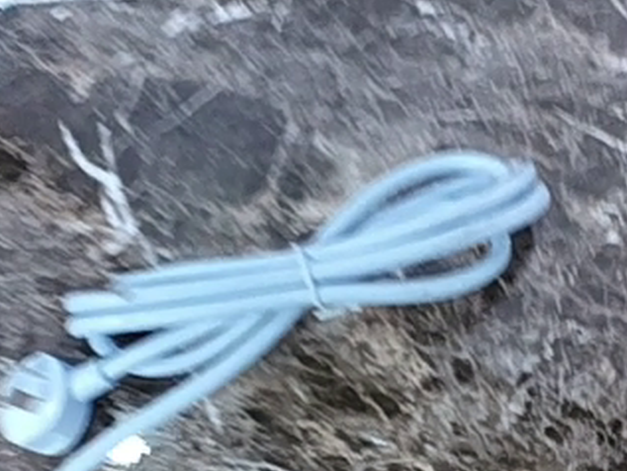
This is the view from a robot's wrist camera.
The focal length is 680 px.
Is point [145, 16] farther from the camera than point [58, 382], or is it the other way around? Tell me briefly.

Looks like point [145, 16].

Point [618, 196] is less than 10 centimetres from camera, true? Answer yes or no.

no

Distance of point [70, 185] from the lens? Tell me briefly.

About 29.6 centimetres.

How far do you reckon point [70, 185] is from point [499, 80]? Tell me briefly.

19.6 centimetres or so.

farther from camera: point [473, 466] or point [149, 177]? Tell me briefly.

point [149, 177]

